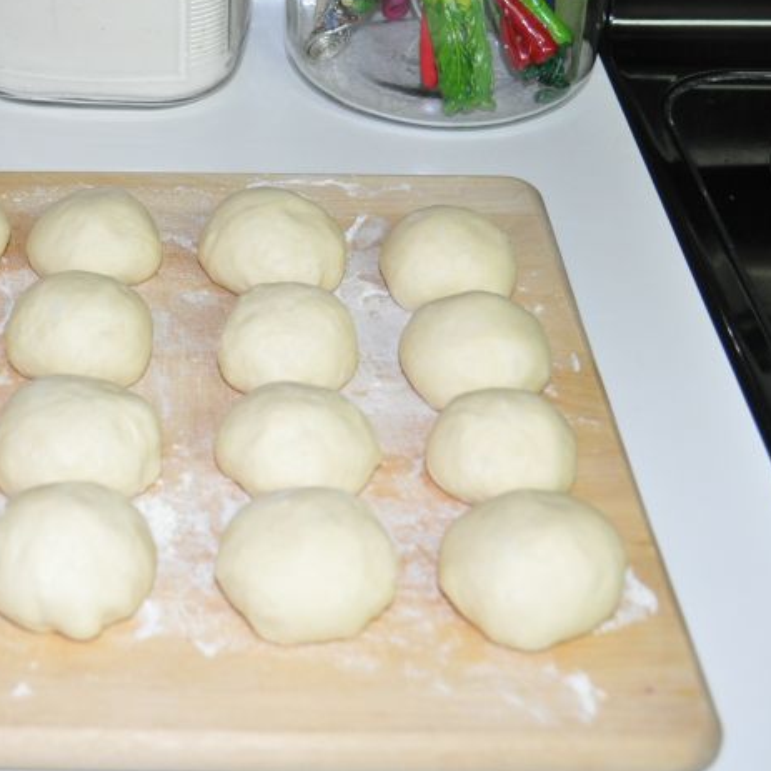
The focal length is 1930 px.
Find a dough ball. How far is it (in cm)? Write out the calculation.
Location: (307, 565)
Edges: (217, 558), (397, 572)
Size in pixels = sqrt((397 - 217)^2 + (572 - 558)^2) = 181 px
True size ≈ 7.0 cm
Depth = focal length * true size / size in pixels = 1930 * 7.0 / 181 = 74.6 cm
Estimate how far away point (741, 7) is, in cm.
107.9
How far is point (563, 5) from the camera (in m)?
0.984
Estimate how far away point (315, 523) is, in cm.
76.1
